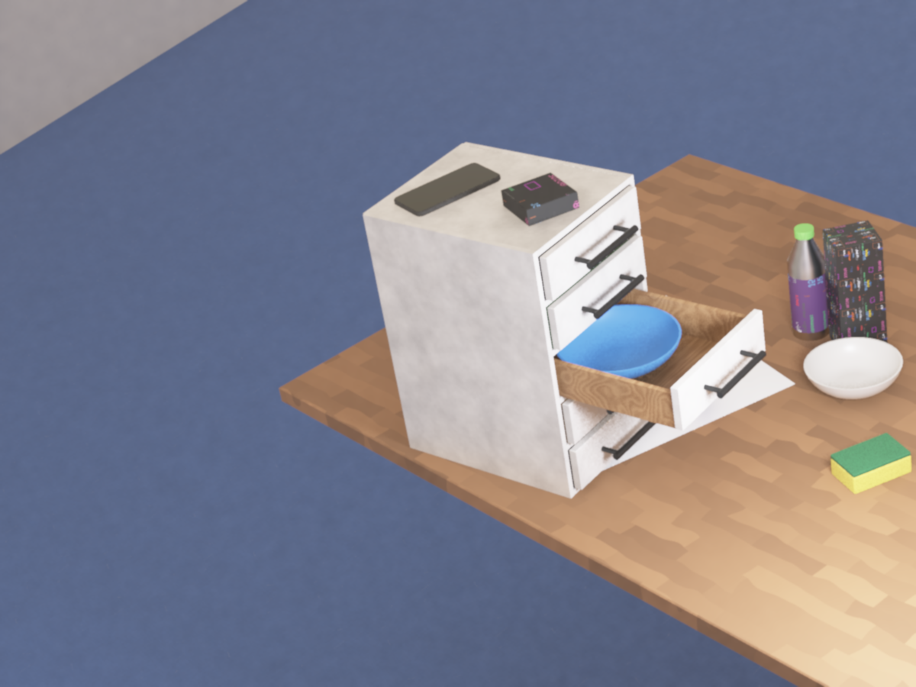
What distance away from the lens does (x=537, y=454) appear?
9.438ft

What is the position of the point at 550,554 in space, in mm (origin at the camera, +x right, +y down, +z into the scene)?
(197, 448, 4172)

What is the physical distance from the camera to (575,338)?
2885 mm

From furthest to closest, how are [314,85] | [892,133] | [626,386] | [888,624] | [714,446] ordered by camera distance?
[314,85]
[892,133]
[714,446]
[626,386]
[888,624]

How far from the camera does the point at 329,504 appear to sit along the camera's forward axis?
14.615ft

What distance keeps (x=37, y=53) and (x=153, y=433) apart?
7.047ft

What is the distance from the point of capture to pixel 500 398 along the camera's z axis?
2866 mm

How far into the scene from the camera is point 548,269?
105.76 inches

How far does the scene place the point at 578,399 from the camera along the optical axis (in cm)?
278.5

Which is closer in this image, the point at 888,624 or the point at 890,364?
the point at 888,624

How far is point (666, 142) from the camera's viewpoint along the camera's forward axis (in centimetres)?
576.3

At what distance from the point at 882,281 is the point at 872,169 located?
2475 millimetres

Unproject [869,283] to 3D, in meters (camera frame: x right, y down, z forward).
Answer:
(0.633, -0.092, 3.024)

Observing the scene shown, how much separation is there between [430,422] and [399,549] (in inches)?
51.84

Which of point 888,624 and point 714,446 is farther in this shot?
point 714,446

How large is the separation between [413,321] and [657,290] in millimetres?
612

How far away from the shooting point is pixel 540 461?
2881 mm
